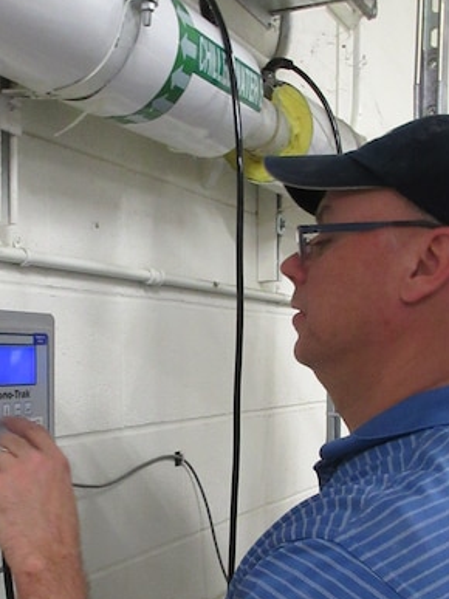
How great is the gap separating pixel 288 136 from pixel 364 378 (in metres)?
0.72

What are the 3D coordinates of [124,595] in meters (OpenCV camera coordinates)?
(-0.17, 0.49, 1.31)

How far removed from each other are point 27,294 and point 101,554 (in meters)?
0.44

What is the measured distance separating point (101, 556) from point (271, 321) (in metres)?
0.77

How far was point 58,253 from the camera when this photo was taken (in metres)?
1.19

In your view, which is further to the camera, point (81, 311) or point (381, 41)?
point (381, 41)

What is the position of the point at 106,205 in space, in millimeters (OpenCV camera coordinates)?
(-187, -146, 1311)

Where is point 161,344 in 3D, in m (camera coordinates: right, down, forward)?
(-0.11, 0.08, 1.43)

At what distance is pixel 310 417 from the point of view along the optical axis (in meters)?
2.08

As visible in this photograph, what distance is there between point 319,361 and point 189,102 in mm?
419

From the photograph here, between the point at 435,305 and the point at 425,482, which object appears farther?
the point at 435,305

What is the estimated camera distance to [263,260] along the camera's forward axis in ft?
6.04

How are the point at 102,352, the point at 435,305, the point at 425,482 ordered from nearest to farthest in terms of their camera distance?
the point at 425,482, the point at 435,305, the point at 102,352

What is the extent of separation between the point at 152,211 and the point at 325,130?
1.34ft

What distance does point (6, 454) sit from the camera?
838 millimetres

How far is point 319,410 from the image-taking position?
2.15m

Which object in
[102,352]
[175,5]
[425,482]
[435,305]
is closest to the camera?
[425,482]

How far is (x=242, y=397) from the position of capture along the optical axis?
1.72 m

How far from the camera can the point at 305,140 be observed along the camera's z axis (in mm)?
1548

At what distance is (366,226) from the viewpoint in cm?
89

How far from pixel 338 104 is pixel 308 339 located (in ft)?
4.67

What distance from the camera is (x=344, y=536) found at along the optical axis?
2.10ft

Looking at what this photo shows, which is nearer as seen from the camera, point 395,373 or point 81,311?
point 395,373
